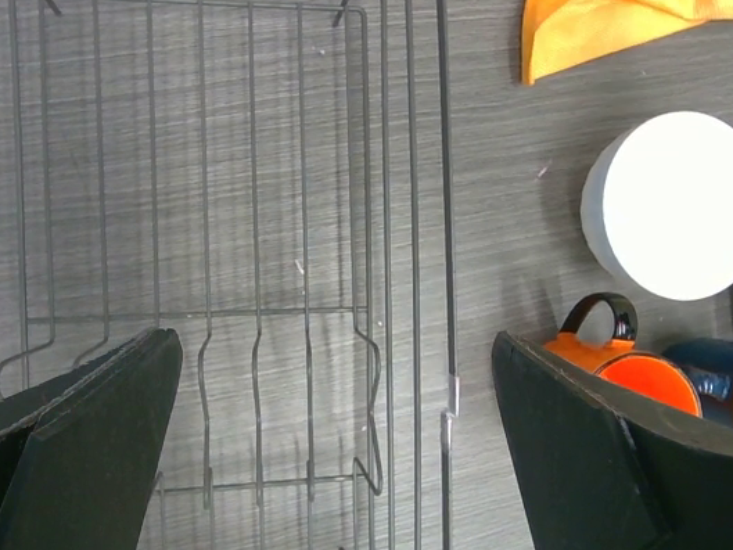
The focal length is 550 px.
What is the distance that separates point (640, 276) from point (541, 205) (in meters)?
0.087

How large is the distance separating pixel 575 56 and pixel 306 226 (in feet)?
0.758

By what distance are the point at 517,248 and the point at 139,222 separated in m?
0.258

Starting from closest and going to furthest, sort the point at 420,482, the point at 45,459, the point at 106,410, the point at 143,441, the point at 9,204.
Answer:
the point at 45,459
the point at 106,410
the point at 143,441
the point at 9,204
the point at 420,482

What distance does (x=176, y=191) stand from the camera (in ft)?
1.132

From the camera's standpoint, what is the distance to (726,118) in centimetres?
42.5

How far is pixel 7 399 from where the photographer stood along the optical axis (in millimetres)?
91

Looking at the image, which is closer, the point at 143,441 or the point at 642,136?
the point at 143,441

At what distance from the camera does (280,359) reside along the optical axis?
14.21 inches

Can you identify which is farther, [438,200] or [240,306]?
[438,200]

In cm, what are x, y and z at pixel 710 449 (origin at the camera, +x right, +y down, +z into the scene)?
(4.4, 2.2, 7.0)

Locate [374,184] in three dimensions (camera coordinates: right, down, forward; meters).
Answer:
(0.005, -0.061, 0.371)

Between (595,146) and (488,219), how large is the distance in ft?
0.328

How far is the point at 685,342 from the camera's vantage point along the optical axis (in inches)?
16.07

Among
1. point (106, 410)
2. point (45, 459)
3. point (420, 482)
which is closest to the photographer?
point (45, 459)

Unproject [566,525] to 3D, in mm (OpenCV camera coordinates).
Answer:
(38, 47, 104)

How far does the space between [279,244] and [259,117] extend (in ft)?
0.277

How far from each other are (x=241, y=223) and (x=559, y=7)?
25.3 cm

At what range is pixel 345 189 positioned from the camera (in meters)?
0.367

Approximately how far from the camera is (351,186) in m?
0.368

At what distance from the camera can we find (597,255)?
1.179 feet

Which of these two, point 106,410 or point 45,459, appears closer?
point 45,459

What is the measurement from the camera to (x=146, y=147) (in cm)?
34.1
